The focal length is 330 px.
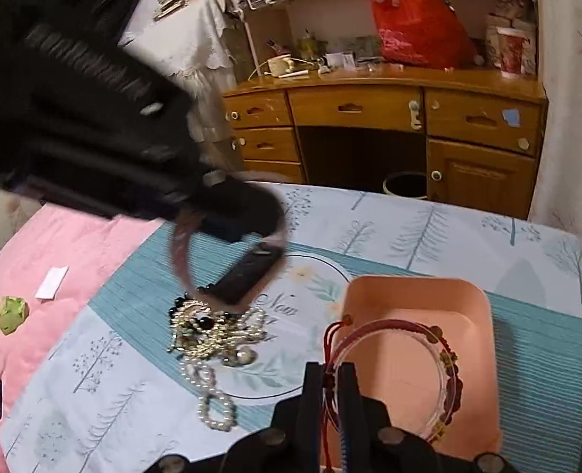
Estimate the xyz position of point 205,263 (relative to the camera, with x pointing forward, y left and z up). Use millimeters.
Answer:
(451, 121, -36)

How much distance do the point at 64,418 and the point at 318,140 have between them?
4.054 ft

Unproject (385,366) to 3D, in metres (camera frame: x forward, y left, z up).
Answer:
(0.236, -0.074, -0.102)

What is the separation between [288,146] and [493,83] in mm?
783

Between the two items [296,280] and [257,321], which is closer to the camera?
[257,321]

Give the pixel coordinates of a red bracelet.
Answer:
[445,361]

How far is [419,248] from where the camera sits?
1.204 ft

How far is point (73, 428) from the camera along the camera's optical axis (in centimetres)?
28.1

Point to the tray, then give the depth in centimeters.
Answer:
[478, 302], 24.7 centimeters

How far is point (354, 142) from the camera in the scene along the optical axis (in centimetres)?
144.0

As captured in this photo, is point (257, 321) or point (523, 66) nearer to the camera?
point (257, 321)

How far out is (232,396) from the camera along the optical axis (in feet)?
0.91

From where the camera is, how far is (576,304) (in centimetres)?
24.1

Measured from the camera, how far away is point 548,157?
445 mm

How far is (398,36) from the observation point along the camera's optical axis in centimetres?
87.7

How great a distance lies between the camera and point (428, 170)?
96.1 centimetres

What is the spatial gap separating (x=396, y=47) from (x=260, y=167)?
76.6 centimetres

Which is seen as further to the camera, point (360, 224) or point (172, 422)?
point (360, 224)

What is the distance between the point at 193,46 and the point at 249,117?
48.4 cm
